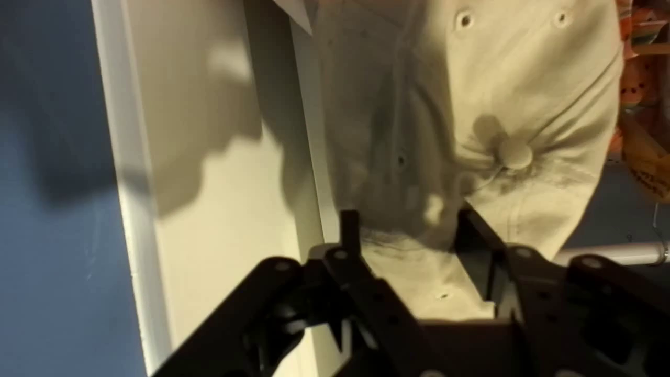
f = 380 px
Checking: how far is point <404, 114> from my camera right now?
Answer: about 15.2 centimetres
Checking: how far is the button at <516, 153> from my camera right now?
Answer: about 16.3 centimetres
Checking: how far is point <465, 241> from my camera right now?
Answer: about 15.7 centimetres
Checking: how far is point <486, 298> from my camera right now?
Answer: about 13.8 centimetres
Checking: how far is point <238, 294> from my camera right now?
Answer: about 10.5 centimetres
Checking: how far is point <43, 268> from my camera right now?
Answer: about 12.6 centimetres
Measure the straight-line distance from point <550, 189> to point <462, 248>.
Answer: about 4.9 centimetres
